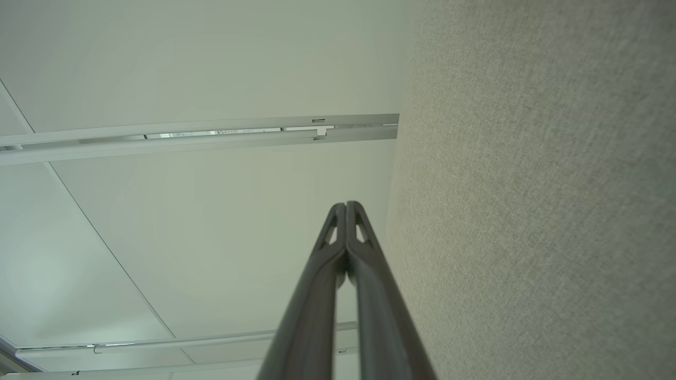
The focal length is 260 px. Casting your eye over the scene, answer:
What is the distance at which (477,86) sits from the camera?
0.20 metres

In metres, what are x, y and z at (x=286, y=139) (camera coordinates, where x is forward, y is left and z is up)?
(0.665, 0.123, 0.125)

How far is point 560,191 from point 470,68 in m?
0.12

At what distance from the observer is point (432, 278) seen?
297 mm

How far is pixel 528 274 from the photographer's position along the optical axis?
159 mm

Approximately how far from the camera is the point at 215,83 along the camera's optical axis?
0.58 metres

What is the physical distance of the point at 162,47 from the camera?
532mm

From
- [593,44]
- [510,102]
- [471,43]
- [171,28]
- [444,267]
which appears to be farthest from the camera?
[171,28]

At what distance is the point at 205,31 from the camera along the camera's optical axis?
52.6 centimetres

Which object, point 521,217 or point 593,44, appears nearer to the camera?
point 593,44

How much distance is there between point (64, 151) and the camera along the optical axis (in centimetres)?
61.5

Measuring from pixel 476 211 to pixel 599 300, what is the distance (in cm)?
9.8

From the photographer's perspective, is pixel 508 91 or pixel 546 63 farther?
pixel 508 91

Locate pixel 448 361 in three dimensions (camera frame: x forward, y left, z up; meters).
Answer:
(0.264, -0.118, -0.179)

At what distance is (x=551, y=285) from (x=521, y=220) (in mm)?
40

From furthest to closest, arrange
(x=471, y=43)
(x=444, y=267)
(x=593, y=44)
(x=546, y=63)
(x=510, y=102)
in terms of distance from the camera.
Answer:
(x=444, y=267), (x=471, y=43), (x=510, y=102), (x=546, y=63), (x=593, y=44)

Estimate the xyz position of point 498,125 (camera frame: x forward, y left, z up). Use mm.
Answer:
(179, -115, 44)

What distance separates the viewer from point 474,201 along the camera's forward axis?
0.694 feet

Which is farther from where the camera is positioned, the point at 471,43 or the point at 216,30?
the point at 216,30

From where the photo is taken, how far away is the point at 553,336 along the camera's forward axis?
143 millimetres

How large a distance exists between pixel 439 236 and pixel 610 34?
0.21 metres

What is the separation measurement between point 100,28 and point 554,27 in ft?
2.42

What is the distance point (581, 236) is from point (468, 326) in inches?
5.47
